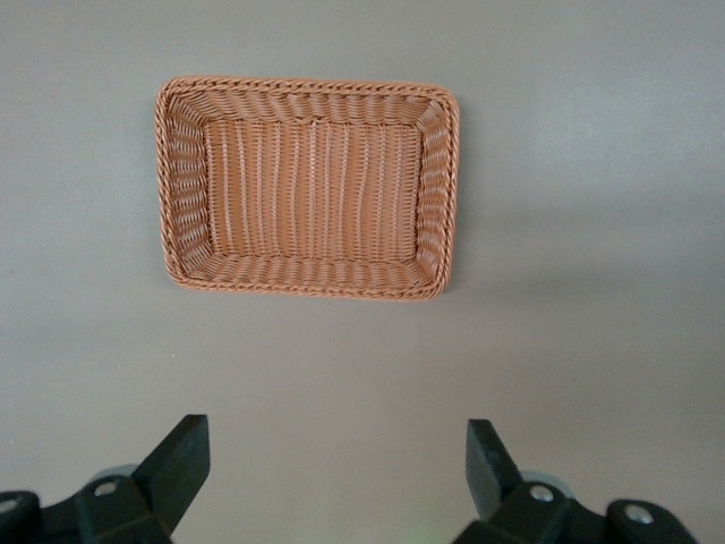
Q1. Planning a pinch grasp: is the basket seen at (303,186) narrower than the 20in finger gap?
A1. yes

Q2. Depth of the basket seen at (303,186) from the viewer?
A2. 22.4in

